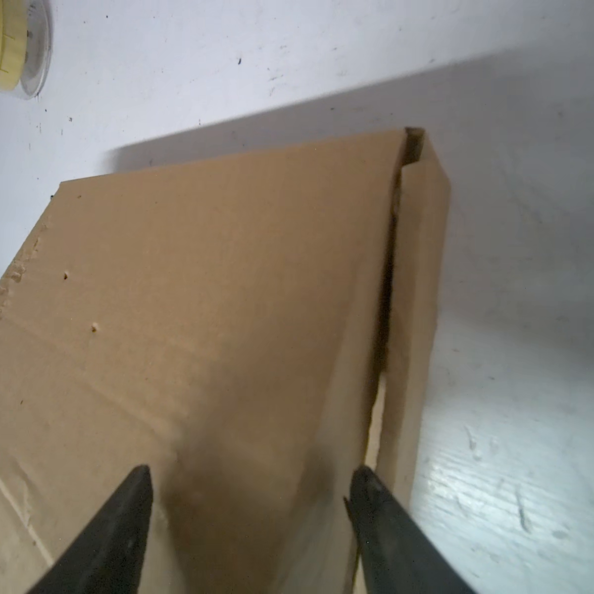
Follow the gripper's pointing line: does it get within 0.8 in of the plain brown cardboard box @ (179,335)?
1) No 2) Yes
1)
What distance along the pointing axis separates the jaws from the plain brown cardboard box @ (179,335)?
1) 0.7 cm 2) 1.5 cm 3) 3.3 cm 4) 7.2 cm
3)
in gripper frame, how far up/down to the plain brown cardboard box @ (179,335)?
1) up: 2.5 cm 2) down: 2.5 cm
1)
